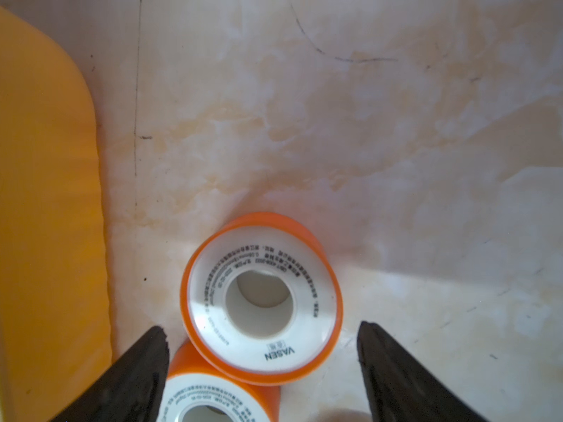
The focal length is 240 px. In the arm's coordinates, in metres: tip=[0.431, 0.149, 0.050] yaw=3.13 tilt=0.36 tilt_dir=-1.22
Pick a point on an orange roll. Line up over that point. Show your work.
Orange roll: pixel (261, 298)
Where the gripper would land: (274, 295)
Error right in the image: about -0.007 m
Error up in the image: about -0.002 m
Image right, in the arm's axes = (cos(yaw), sin(yaw)) = (cos(3.13), sin(3.13)) = (-1.000, 0.012)
Image up, in the arm's axes = (-sin(yaw), cos(yaw)) = (-0.012, -1.000)
Move = error right * image right + error up * image up = -0.007 * (-1.000, 0.012) + (-0.002) * (-0.012, -1.000) = (0.007, 0.002) m
Goal = tip + move = (0.431, 0.149) + (0.007, 0.002) = (0.438, 0.151) m
Length of the move = sqrt(0.007^2 + 0.002^2) = 0.007 m
Lined up before the move (within 0.02 m)? 0.007 < 0.02, so yes
